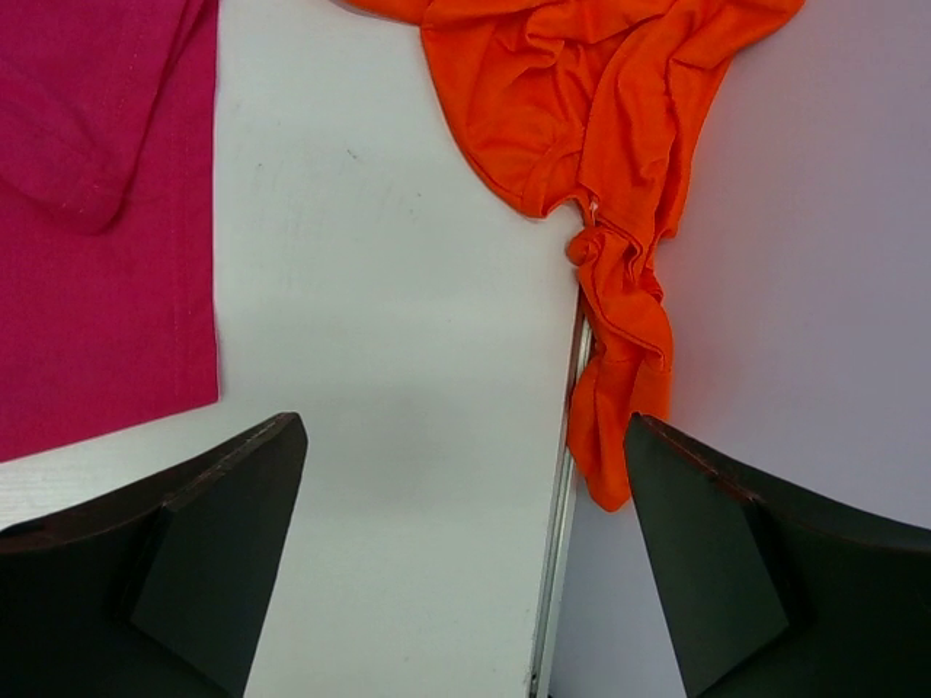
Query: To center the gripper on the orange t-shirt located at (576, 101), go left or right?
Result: Right, no doubt.
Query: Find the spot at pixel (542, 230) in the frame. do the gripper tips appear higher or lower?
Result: In the frame, the gripper tips appear lower than the spot at pixel (542, 230).
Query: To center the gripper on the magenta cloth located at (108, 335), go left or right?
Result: Left, no doubt.
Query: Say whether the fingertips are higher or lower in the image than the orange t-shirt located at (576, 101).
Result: The fingertips are lower in the image.
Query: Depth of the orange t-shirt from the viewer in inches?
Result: That's 15.7 inches.
